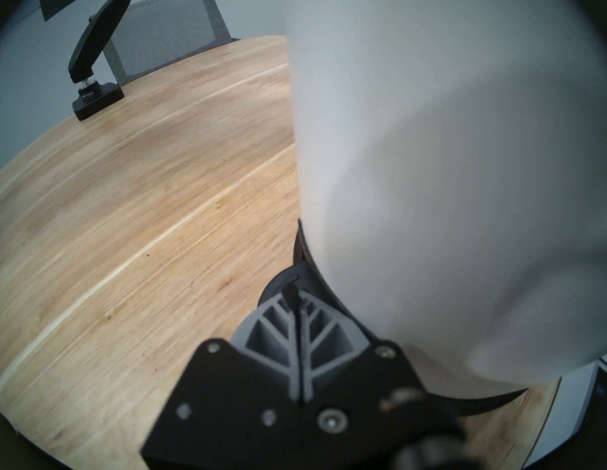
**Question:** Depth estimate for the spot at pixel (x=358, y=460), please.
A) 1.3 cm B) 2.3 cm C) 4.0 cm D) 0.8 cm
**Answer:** C)

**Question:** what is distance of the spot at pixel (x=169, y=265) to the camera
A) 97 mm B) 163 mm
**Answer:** B)

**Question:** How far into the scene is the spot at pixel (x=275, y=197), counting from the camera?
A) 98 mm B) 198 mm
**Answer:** B)

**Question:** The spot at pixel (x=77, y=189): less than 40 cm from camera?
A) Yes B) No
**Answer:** A)

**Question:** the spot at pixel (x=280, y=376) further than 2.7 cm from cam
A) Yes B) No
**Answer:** A)

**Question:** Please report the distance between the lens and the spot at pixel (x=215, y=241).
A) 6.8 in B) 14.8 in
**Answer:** A)

